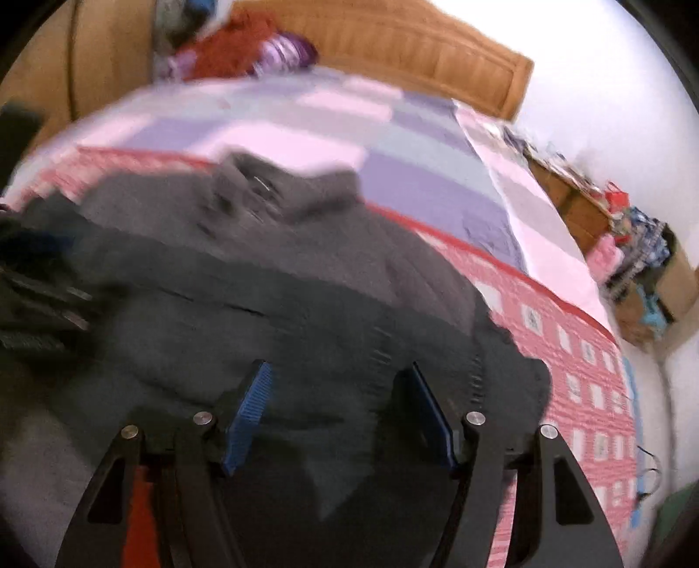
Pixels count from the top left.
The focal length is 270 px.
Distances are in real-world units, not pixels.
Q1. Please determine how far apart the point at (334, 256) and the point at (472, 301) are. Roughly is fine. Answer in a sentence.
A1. It's about 5 in.

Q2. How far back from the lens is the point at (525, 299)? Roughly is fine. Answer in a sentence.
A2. The camera is 13 in from the point at (525, 299).

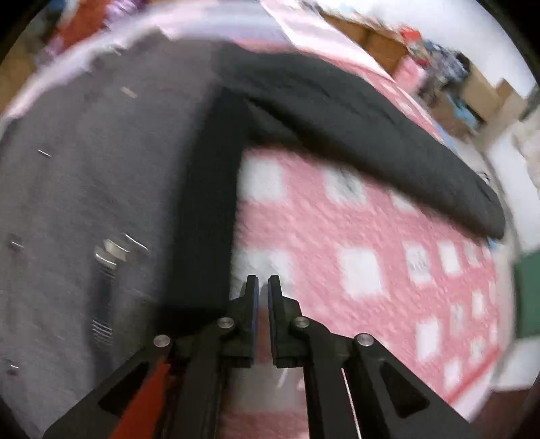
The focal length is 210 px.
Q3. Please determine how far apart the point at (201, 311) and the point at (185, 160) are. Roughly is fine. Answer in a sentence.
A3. It's about 4 in.

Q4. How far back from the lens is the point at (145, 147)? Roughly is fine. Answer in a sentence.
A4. The camera is 5 in from the point at (145, 147).

